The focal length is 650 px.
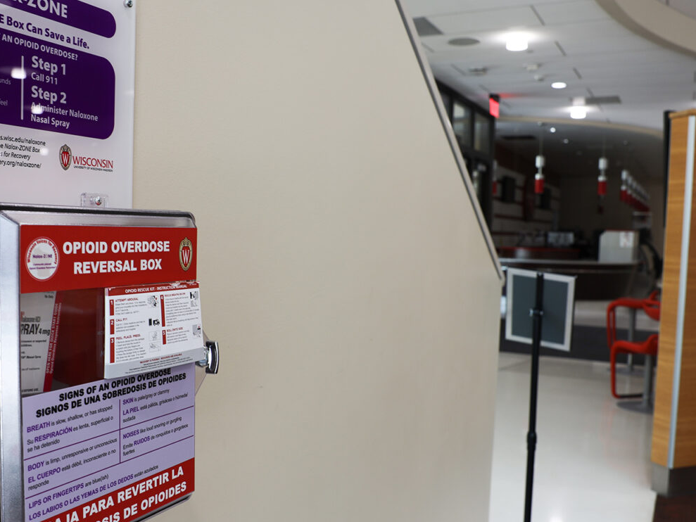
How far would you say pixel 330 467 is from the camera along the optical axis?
110 cm

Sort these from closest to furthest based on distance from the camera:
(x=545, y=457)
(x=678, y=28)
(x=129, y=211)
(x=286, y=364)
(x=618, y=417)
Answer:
1. (x=129, y=211)
2. (x=286, y=364)
3. (x=545, y=457)
4. (x=618, y=417)
5. (x=678, y=28)

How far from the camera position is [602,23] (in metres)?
6.02

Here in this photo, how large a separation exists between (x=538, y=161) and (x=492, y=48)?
19.5ft

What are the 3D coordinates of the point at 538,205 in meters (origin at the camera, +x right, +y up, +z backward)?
(5.50, 1.61, -19.32)

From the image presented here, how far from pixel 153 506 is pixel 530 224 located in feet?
62.3

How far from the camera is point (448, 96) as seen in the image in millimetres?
8672

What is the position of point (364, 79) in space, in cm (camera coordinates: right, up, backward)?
(3, 32, -114)

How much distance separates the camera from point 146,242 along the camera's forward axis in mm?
569

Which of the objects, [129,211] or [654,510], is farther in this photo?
[654,510]

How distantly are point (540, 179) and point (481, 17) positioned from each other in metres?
7.41

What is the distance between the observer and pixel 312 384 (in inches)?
40.7

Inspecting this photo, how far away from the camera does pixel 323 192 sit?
1.02m

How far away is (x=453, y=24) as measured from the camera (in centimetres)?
600

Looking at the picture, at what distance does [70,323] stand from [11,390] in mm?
75

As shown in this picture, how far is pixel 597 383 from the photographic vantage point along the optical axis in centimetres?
604

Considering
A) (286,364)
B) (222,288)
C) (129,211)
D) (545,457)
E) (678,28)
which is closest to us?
(129,211)

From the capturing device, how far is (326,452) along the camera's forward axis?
109 cm

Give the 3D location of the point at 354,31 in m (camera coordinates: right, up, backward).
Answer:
(0.01, 0.38, -1.09)

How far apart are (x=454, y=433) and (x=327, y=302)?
31.6 inches

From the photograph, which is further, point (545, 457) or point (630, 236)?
point (630, 236)

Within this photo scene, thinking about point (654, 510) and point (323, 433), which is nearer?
point (323, 433)

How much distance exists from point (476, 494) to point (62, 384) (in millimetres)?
1640
